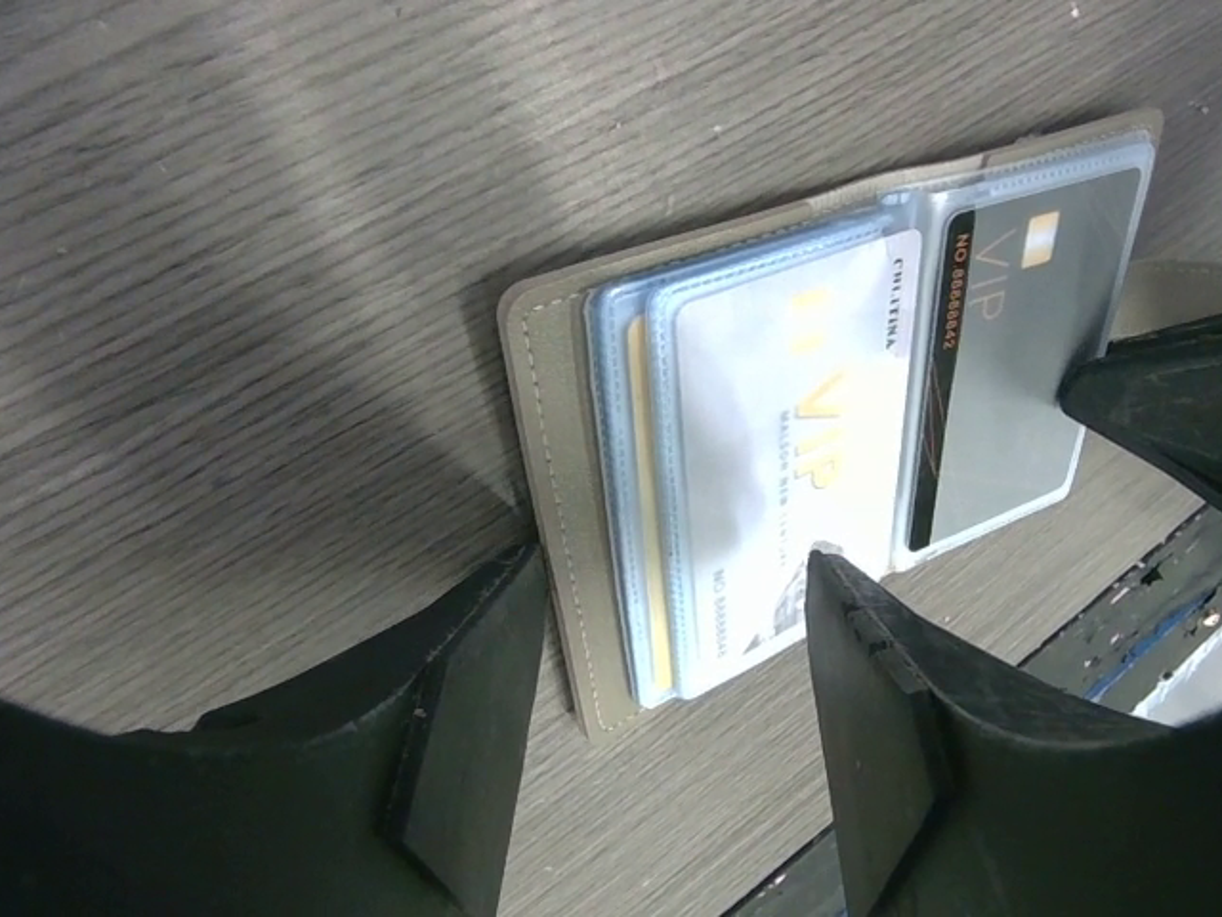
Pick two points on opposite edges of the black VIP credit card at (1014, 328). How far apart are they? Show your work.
True size ~ 8.4 cm
Edge pixels: (965, 532), (1048, 189)
Size in the image = sqrt((1048 - 965)**2 + (532 - 189)**2) = 353 px
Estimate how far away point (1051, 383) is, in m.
0.197
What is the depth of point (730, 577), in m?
0.166
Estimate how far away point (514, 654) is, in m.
0.121
